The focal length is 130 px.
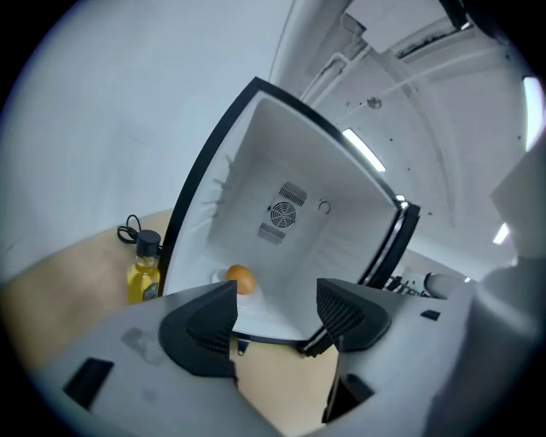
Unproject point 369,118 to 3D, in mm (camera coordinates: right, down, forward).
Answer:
(1733, -1808, 1659)

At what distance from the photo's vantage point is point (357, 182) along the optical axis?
23.4 cm

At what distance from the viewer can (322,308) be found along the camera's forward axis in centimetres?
7.8

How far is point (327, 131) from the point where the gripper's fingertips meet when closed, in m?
0.208

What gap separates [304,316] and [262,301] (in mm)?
126

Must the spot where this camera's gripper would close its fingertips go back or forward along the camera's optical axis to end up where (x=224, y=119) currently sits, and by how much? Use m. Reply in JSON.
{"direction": "forward", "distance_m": 0.033}

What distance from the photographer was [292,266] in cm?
43.5

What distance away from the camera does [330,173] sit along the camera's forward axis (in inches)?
10.53

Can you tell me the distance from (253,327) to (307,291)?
189mm

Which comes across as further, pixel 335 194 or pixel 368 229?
pixel 335 194

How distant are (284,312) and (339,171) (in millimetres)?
399

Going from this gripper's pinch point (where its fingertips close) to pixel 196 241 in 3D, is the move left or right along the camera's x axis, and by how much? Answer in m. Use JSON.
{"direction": "left", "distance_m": 0.173}

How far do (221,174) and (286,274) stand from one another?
15.23 inches

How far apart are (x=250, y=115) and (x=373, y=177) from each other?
0.235 metres

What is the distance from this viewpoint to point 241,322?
0.235m

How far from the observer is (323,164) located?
9.68 inches

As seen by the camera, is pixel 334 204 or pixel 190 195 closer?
pixel 190 195

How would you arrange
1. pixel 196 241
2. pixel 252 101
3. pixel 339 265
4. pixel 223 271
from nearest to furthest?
pixel 252 101 < pixel 196 241 < pixel 339 265 < pixel 223 271

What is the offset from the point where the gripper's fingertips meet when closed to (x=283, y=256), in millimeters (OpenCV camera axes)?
(23, 78, 312)

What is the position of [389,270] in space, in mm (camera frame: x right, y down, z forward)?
(245, 114, 208)

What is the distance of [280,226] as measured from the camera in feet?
1.302

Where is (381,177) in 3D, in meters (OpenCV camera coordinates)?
(0.211, -0.078, 0.204)

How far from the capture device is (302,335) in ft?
0.867

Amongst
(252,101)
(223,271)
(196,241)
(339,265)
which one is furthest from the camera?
(223,271)

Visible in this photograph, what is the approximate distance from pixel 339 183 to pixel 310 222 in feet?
0.546

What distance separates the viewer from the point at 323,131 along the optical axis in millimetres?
167

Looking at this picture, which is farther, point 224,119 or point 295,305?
point 295,305
